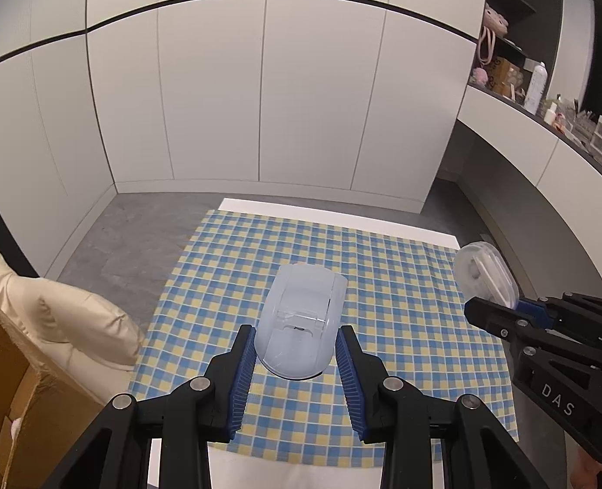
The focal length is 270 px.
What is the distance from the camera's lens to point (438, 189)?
179.4 centimetres

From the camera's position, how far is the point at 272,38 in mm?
939

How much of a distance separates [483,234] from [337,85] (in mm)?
1299

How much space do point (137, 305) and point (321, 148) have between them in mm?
1131

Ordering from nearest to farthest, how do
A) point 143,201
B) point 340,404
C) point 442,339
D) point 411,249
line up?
point 340,404, point 442,339, point 411,249, point 143,201

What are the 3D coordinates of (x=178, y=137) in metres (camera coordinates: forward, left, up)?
(1.264, 0.648, 0.585)

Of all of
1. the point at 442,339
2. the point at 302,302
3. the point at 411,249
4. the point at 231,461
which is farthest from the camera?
the point at 411,249

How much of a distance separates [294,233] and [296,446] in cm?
35.9

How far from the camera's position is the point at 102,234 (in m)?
1.16

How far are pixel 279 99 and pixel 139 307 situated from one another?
3.620 feet

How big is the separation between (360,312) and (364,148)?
112.8 centimetres

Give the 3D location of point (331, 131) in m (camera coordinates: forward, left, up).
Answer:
(1.266, -0.155, 0.566)

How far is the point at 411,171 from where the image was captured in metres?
1.39

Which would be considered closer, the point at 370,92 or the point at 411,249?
the point at 411,249

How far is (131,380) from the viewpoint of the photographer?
0.879 ft

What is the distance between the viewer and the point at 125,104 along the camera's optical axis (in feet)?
3.54

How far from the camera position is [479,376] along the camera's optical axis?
33.2 cm

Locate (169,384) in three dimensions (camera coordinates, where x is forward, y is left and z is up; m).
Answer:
(0.277, 0.166, -0.174)

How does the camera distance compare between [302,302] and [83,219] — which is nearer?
[302,302]

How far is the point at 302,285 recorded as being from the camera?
0.432 feet

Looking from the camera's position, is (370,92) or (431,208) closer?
(370,92)

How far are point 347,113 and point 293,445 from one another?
1.31m

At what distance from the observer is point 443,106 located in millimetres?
1114
